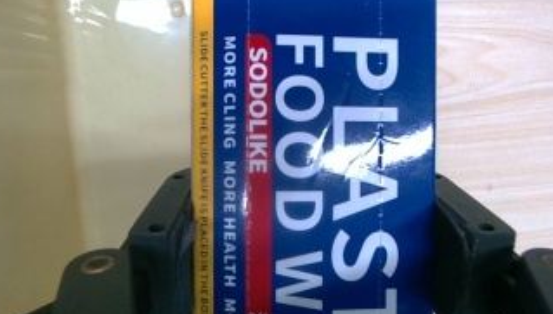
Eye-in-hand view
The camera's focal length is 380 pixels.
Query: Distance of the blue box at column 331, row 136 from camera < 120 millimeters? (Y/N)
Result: Y
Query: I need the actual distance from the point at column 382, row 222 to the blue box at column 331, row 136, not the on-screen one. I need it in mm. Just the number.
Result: 22
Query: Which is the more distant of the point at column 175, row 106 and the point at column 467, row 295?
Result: point at column 175, row 106
